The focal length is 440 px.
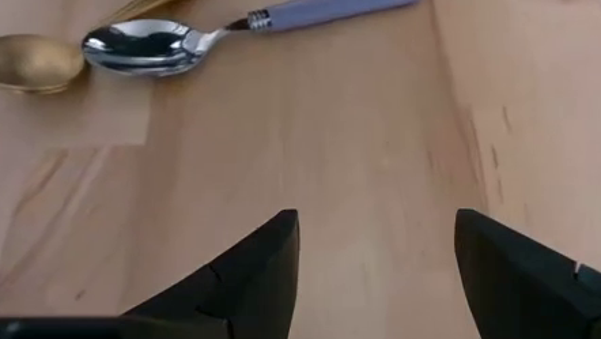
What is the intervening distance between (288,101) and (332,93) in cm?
2.0

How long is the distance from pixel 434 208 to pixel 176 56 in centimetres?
13.2

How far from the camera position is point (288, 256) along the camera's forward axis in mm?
88

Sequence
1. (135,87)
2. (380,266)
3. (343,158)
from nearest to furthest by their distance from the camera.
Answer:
(380,266)
(343,158)
(135,87)

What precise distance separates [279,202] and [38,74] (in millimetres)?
119

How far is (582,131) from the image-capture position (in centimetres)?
18.6

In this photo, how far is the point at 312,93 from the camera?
201 millimetres

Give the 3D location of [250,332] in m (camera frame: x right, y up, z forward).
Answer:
(-0.007, -0.024, 0.065)

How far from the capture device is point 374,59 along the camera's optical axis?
208 mm

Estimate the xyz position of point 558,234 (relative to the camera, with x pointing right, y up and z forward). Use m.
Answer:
(0.103, -0.026, 0.167)

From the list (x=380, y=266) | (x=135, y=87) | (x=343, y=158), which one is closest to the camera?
(x=380, y=266)

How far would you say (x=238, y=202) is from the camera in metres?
0.180

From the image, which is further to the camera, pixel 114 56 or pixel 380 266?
pixel 114 56

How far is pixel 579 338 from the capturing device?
59 mm

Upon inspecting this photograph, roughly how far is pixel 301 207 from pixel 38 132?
0.118 meters

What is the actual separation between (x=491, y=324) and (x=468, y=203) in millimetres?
96

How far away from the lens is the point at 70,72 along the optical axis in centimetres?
20.6

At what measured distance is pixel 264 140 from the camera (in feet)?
0.628

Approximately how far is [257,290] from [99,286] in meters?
0.122

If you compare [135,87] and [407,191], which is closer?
[407,191]

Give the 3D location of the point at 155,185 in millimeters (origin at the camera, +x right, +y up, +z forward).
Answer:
(-58, -6, 184)

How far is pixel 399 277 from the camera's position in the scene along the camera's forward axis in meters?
0.164

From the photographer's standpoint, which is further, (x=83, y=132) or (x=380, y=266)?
(x=83, y=132)
